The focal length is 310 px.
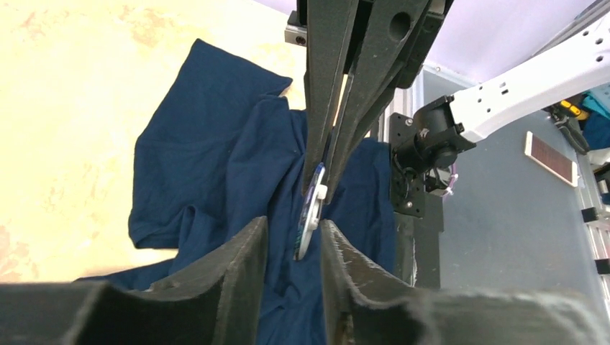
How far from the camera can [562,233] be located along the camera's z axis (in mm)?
639

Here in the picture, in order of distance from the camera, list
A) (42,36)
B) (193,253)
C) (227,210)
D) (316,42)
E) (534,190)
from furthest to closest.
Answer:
(534,190)
(42,36)
(227,210)
(193,253)
(316,42)

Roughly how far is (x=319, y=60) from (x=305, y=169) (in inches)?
1.88

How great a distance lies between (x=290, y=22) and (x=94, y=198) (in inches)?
13.39

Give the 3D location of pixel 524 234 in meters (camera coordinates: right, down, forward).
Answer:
(0.421, 0.119, 0.600)

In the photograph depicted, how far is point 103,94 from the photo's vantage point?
42.7 centimetres

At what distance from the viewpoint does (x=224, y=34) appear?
0.539 m

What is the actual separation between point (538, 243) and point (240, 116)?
2.014 ft

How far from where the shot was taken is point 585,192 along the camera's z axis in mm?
720

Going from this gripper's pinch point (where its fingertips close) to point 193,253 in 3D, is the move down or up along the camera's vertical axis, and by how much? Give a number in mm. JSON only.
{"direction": "down", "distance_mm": 65}

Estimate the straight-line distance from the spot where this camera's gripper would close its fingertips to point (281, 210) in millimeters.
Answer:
282

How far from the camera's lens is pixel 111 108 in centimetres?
42.4

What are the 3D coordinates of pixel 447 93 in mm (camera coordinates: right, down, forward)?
(310, -179, 691)

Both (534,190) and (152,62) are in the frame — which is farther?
(534,190)

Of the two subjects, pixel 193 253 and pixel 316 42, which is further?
pixel 193 253

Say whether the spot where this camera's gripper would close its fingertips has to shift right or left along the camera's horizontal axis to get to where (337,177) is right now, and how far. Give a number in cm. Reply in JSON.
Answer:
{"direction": "right", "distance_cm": 2.0}

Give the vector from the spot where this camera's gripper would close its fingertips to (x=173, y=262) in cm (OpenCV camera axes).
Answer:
(-14.2, 7.3, 19.1)

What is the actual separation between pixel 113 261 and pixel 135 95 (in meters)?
0.231

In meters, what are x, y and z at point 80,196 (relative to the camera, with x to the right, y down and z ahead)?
(-0.275, 0.028, 0.370)

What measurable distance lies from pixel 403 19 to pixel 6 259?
0.437 m

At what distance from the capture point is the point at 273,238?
0.412m

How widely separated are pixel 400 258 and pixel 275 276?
205mm

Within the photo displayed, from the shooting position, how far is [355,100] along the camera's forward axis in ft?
0.415

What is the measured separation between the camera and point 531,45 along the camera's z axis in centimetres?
64.4

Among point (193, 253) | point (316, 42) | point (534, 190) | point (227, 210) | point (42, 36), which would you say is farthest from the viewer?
point (534, 190)

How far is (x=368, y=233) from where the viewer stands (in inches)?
19.01
